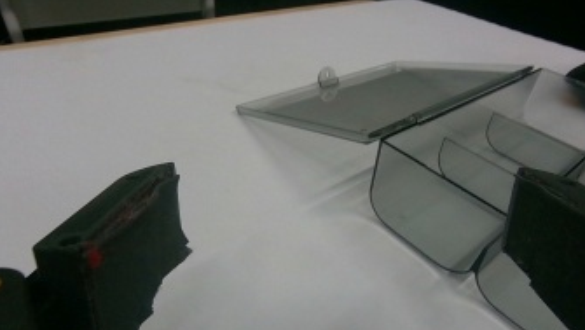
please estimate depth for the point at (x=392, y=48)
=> 416 mm.
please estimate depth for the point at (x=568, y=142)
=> 268 mm.
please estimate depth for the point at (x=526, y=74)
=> 253 mm.
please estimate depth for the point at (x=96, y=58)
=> 334 mm.
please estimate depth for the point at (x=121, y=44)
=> 366 mm.
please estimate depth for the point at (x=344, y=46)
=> 408 mm.
